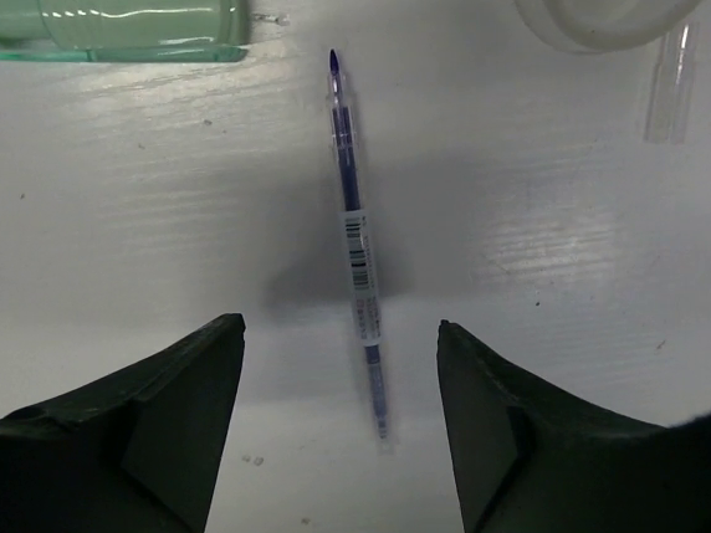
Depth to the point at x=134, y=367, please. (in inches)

Maybe 4in.

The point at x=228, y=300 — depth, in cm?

Its depth is about 17cm.

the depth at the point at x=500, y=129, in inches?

Estimated at 6in.

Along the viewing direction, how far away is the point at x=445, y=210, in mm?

159mm from the camera.

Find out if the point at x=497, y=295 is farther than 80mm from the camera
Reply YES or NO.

YES

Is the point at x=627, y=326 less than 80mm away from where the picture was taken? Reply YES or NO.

NO

